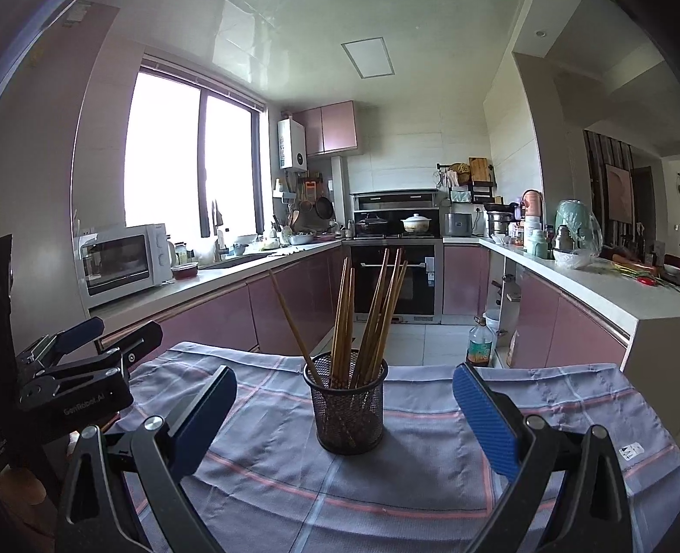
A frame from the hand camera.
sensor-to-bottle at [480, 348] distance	1.5 m
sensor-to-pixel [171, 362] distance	0.5 m
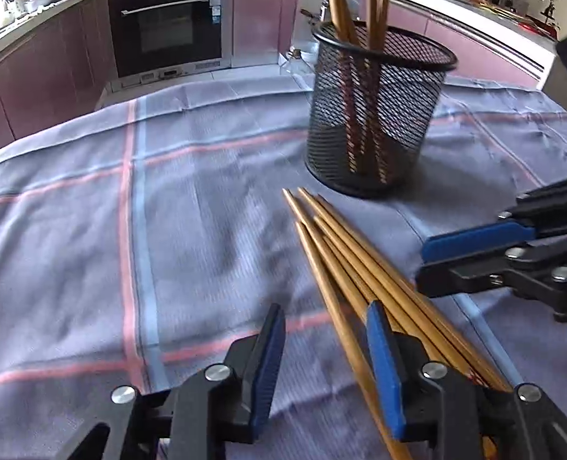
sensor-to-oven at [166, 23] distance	1.7 m
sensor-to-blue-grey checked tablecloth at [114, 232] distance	0.2 m
